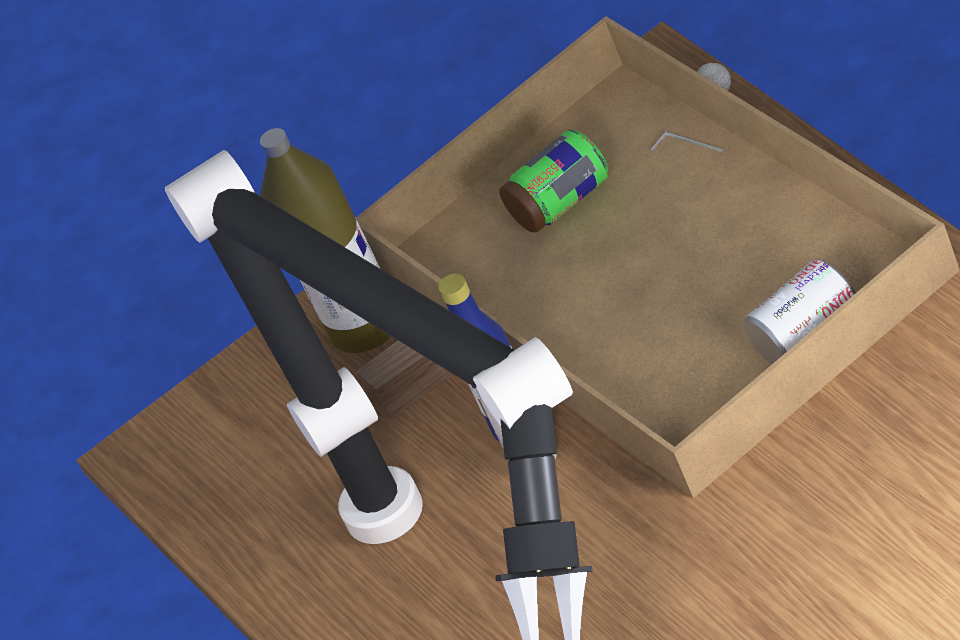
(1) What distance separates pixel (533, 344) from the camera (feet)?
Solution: 13.1
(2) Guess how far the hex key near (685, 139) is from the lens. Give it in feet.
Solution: 15.6
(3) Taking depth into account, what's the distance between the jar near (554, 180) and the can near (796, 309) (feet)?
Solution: 1.3
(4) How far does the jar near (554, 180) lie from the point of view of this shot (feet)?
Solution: 15.4
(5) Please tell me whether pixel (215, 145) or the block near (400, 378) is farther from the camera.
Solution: pixel (215, 145)
